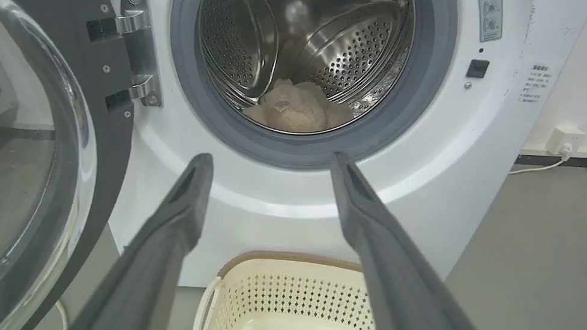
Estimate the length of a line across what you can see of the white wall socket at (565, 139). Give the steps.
Actual span ~ 10.4 cm
Edge pixels: (557, 154), (572, 127)
Apparent span = sqrt((572 - 557)**2 + (154 - 127)**2) = 31 px
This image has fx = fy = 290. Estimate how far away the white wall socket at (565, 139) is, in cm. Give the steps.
Depth = focal length * actual span / apparent span = 290 * 10.4 / 31 = 97.3 cm
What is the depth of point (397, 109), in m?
0.404
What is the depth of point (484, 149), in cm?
39.4
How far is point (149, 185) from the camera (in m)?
0.438
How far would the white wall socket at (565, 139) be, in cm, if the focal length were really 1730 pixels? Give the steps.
Depth = focal length * actual span / apparent span = 1730 * 10.4 / 31 = 580.4 cm
